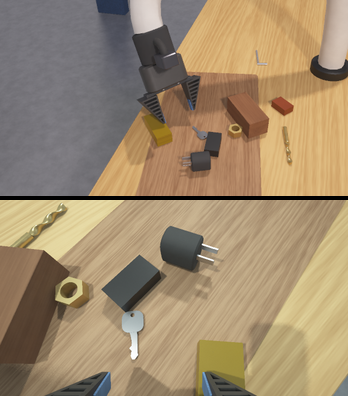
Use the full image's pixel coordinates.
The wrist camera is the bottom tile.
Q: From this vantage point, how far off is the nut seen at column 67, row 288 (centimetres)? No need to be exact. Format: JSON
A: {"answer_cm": 18}
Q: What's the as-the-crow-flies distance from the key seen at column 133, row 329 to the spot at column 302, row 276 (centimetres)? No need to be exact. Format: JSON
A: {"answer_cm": 18}
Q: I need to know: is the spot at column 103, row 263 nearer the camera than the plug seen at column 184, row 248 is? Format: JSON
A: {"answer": false}
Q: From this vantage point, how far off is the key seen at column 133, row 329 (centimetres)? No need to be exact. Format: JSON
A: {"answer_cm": 17}
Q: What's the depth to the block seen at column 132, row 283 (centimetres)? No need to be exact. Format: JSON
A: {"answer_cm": 17}
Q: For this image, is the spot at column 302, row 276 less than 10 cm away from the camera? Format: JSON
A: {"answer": false}
